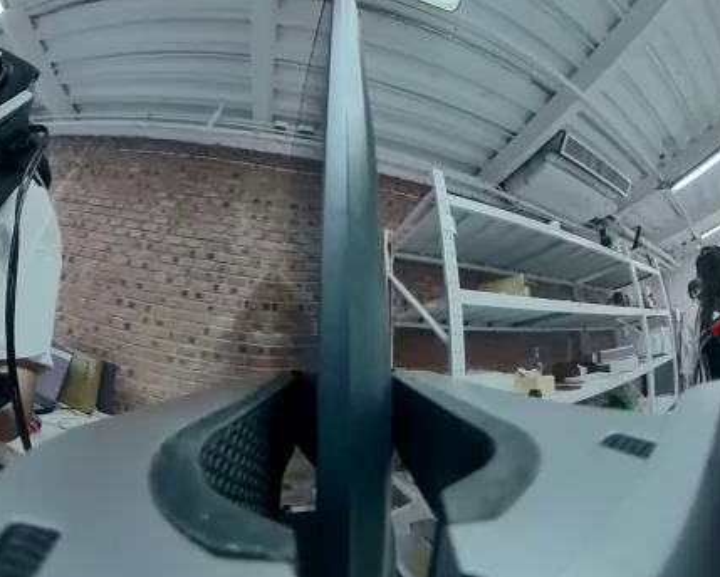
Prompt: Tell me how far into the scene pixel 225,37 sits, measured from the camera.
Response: 963 mm

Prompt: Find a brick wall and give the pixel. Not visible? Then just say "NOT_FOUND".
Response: 172,280

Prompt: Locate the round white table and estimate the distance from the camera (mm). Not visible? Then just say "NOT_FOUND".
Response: NOT_FOUND

